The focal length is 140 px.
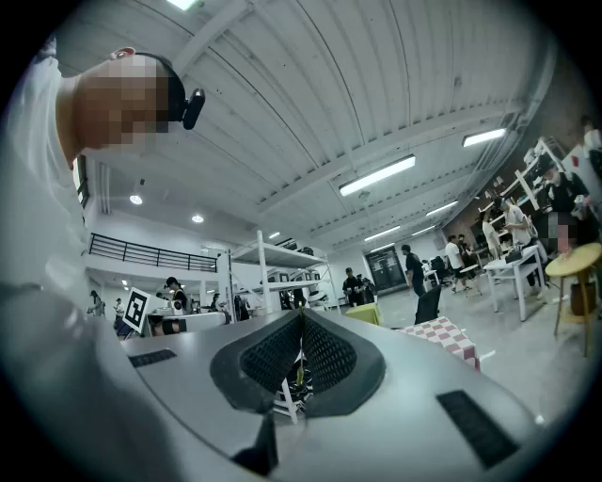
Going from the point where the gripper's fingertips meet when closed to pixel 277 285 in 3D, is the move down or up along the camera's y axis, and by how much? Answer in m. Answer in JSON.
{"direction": "down", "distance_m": 0.426}

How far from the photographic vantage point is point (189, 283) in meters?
5.961

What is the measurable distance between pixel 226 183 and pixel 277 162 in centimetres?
82.5

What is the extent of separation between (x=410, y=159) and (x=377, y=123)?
2.178 ft

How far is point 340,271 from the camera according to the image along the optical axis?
5.859 m

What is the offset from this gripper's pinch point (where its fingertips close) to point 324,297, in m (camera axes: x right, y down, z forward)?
(0.412, 0.986, 2.334)

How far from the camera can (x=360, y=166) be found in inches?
80.45

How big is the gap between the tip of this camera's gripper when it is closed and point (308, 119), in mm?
1813

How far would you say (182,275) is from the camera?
5.458m

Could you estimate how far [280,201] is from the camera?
2.220m

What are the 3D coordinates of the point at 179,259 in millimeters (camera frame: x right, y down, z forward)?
(-5786, 895, 5458)

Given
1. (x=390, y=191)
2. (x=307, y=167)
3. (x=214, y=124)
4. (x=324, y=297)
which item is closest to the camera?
(x=214, y=124)

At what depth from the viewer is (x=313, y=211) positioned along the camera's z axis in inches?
123.84

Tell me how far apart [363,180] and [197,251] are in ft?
26.011

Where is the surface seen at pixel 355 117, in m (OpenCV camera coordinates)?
(0.623, -1.437, 1.288)

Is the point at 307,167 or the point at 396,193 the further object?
the point at 396,193

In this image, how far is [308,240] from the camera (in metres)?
4.132

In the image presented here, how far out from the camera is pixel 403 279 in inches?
230.86

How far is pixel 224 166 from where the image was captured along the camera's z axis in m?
1.602

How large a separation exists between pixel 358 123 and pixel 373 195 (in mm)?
1885

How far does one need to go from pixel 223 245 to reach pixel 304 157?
7.678m

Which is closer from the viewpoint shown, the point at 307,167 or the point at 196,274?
the point at 307,167

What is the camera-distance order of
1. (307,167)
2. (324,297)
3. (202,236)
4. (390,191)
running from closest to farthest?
(307,167)
(324,297)
(390,191)
(202,236)

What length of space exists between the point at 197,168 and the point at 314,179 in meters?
1.622

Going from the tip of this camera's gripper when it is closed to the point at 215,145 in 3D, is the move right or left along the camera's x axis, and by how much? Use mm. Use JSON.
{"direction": "left", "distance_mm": 981}

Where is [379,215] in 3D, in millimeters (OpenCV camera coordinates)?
(2383, -775, 3990)

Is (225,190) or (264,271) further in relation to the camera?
(225,190)
